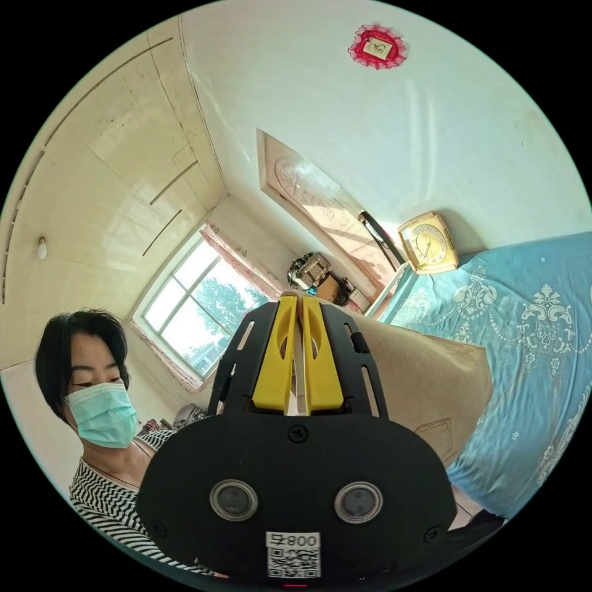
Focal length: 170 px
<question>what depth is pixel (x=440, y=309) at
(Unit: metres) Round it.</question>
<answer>0.6 metres.</answer>
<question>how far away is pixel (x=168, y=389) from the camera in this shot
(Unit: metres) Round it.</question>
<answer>About 2.7 metres from the camera.</answer>
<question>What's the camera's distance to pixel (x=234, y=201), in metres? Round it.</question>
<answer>Somewhere near 2.8 metres.</answer>
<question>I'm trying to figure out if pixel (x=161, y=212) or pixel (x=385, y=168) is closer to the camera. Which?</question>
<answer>It looks like pixel (x=385, y=168) is nearer.</answer>
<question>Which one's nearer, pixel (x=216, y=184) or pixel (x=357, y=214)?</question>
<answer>Pixel (x=357, y=214) sits closer.</answer>
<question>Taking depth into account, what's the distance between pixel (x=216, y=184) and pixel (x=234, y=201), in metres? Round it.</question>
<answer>0.5 metres</answer>
